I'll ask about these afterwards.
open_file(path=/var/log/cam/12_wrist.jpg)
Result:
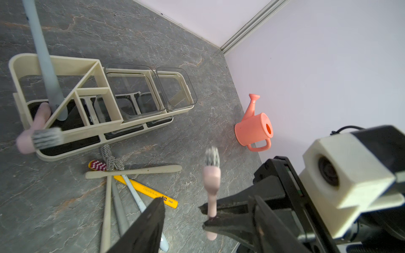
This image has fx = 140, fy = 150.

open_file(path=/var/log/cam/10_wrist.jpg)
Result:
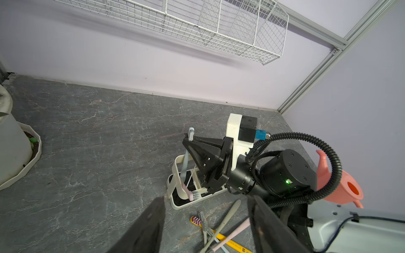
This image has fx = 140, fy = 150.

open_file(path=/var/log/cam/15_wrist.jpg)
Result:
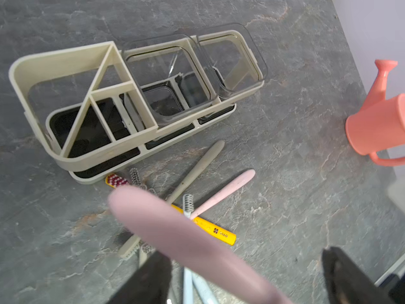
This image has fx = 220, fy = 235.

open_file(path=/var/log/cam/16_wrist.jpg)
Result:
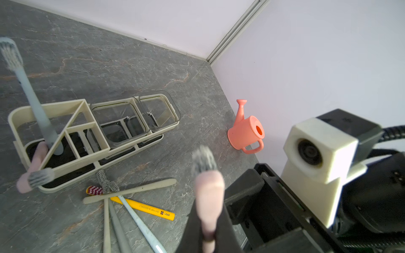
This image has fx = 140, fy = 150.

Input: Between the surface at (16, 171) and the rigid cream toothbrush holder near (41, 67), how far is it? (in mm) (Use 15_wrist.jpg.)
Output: 121
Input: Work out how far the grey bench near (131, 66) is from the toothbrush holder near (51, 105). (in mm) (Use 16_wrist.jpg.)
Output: 295
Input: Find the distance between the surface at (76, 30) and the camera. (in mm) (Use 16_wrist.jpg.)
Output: 367
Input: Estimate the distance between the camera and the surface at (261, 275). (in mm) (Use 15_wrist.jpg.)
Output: 311
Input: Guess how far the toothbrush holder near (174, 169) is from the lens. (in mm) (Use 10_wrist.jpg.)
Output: 310
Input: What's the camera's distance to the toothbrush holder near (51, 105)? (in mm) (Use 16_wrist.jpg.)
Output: 180
